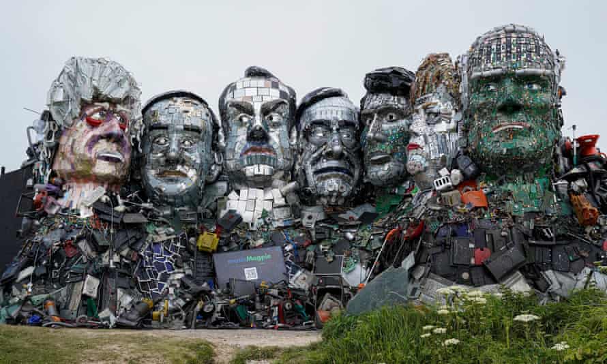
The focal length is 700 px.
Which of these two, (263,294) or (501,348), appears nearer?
(501,348)

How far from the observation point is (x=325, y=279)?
1371 centimetres

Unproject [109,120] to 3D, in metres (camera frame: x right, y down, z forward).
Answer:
(-3.77, -1.19, 13.62)

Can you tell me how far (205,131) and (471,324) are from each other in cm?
846

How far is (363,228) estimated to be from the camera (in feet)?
46.4

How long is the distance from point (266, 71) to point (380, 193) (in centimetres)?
355

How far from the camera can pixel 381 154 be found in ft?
45.5

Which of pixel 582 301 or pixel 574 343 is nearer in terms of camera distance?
pixel 574 343

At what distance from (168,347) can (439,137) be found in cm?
701

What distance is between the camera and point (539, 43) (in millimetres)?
11875

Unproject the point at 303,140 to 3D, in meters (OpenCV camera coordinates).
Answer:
(0.01, -0.88, 14.63)

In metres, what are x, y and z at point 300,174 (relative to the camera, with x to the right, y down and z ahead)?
(-0.06, -0.16, 14.44)

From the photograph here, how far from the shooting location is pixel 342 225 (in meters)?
14.2

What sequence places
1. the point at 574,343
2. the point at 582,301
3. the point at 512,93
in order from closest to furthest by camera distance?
the point at 574,343 → the point at 582,301 → the point at 512,93

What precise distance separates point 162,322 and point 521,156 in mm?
6947

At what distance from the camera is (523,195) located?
39.2ft

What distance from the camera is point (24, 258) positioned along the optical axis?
12852 millimetres

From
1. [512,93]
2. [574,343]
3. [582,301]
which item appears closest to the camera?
[574,343]

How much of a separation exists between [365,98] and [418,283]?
176 inches

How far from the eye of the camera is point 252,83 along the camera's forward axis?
48.2 ft

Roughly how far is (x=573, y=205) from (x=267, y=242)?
5.84m

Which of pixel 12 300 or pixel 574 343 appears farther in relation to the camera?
pixel 12 300

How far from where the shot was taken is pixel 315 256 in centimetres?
1401
